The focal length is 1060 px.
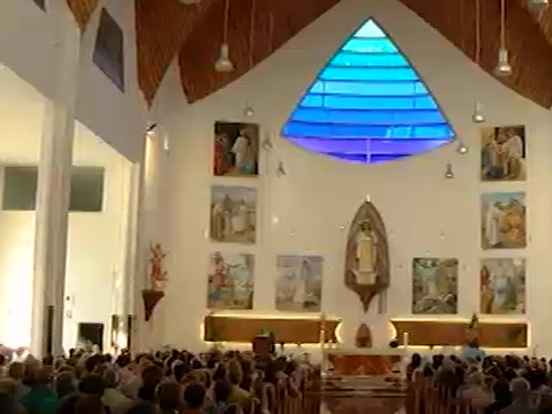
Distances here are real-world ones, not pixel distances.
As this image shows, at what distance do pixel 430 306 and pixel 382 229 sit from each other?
2.20 metres

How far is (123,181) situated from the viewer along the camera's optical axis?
74.3ft

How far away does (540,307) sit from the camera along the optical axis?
81.5 ft

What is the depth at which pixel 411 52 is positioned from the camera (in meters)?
26.0

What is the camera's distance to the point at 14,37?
15059 mm

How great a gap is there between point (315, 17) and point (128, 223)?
7433 millimetres

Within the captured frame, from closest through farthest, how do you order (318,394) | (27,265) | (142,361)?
(142,361) → (318,394) → (27,265)

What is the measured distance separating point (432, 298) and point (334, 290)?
2392 mm

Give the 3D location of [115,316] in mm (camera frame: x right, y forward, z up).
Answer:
(-3257, 21927, -2241)

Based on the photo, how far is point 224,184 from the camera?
85.2 ft

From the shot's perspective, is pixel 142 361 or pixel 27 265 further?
pixel 27 265

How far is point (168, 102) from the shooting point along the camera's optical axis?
25.4 metres

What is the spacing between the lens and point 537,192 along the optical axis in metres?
25.3

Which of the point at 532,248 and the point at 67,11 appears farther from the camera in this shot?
the point at 532,248

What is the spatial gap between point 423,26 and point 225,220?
682 cm

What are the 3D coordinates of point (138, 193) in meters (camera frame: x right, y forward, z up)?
(-2.89, 22.75, 0.28)

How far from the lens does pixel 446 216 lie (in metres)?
25.6

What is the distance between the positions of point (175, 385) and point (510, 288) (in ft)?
61.6

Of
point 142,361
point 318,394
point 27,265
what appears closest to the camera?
point 142,361

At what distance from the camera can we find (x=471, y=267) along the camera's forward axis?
25375 millimetres

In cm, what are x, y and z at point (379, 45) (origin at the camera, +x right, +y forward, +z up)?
(260, 2650, 404)

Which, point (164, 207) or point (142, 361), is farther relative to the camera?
point (164, 207)

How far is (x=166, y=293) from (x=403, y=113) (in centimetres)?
736
